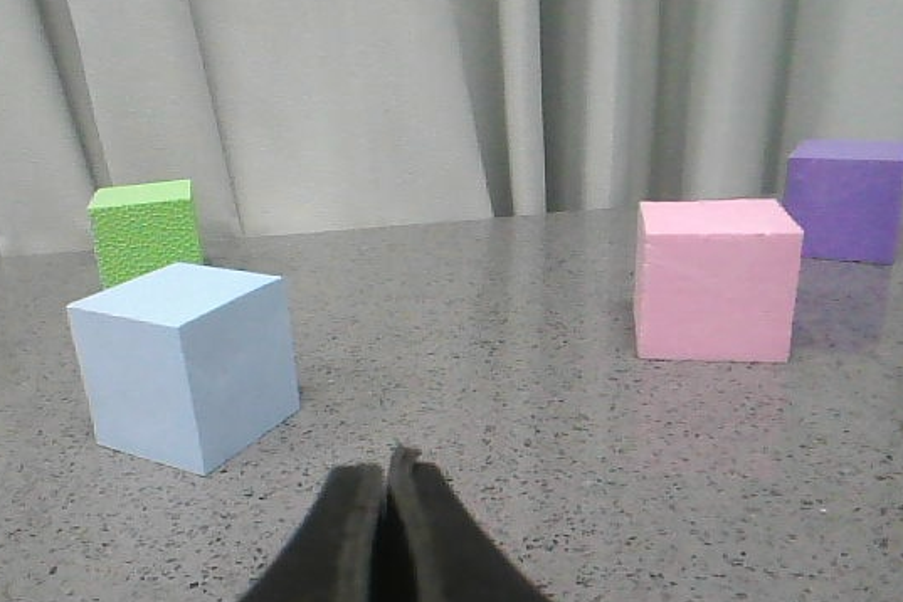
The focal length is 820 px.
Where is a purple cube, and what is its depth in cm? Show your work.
Location: (843, 184)
Edges: (839, 260), (848, 141)
Apparent span = sqrt((848 - 839)^2 + (260 - 141)^2) = 119 px
Real span ≈ 7.2 cm
Distance = focal length * real span / apparent span = 820 * 7.2 / 119 = 49.6 cm
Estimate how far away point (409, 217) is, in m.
0.643
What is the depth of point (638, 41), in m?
0.616
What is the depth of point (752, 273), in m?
0.354
